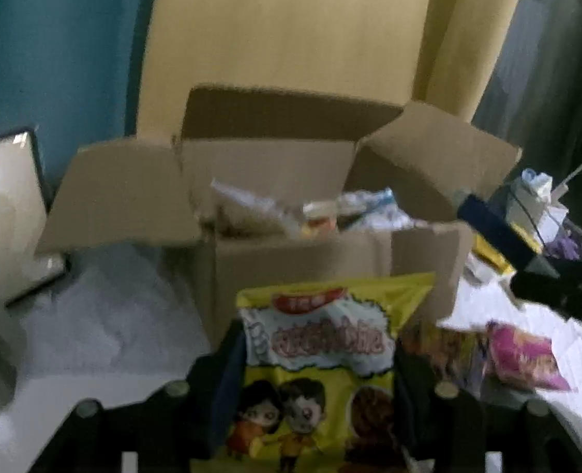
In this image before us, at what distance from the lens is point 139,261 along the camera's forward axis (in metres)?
0.329

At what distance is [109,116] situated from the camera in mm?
324

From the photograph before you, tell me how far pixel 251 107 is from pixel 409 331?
28.1 centimetres

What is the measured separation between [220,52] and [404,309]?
1.051 ft

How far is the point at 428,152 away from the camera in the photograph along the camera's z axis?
0.374 m

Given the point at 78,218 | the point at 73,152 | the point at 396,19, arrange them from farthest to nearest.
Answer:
1. the point at 396,19
2. the point at 73,152
3. the point at 78,218

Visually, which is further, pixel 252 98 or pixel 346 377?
pixel 252 98

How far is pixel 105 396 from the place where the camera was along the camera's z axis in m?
0.195

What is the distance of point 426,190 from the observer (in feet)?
1.168

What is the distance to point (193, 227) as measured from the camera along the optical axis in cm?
19.0

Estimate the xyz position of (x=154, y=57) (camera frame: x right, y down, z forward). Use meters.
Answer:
(-0.144, -0.187, 0.270)

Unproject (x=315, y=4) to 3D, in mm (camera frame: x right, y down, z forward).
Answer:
(24, -269, 295)

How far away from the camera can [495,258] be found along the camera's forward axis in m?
0.404

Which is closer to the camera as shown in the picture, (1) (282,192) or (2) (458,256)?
(2) (458,256)

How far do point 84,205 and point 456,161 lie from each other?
388 millimetres

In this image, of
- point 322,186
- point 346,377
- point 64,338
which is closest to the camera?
point 346,377

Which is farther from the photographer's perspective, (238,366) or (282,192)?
(282,192)

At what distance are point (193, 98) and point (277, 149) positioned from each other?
6.28 inches

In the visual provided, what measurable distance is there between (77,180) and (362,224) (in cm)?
29.8

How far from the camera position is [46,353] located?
20.6cm

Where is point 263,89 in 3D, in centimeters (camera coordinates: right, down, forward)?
(-2.8, -14.2, 28.3)

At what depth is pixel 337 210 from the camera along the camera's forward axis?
372 mm

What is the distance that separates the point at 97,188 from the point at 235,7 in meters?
0.228
